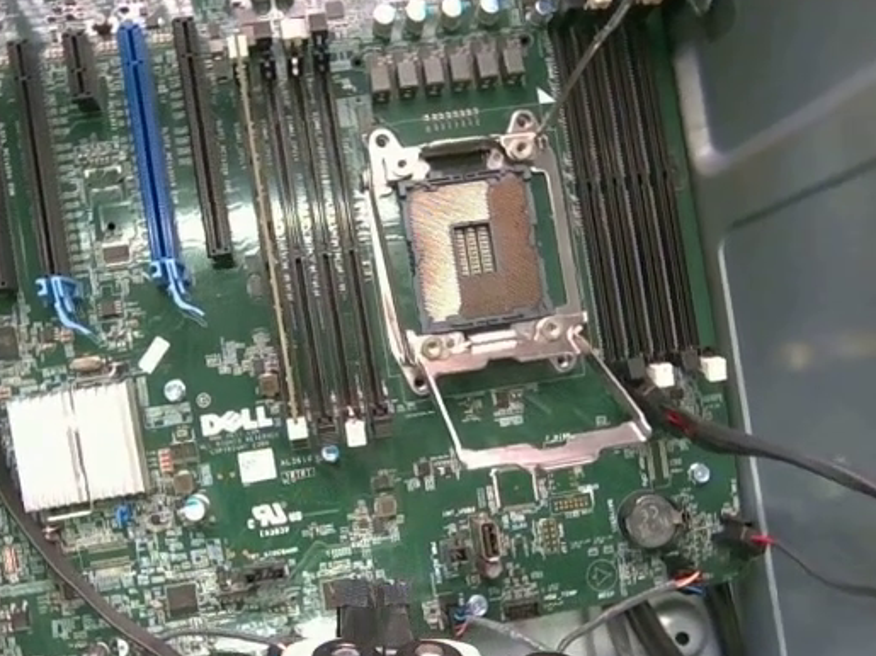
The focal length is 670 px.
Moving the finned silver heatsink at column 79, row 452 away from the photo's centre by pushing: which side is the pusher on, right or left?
Right
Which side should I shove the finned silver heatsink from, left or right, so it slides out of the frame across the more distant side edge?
Left
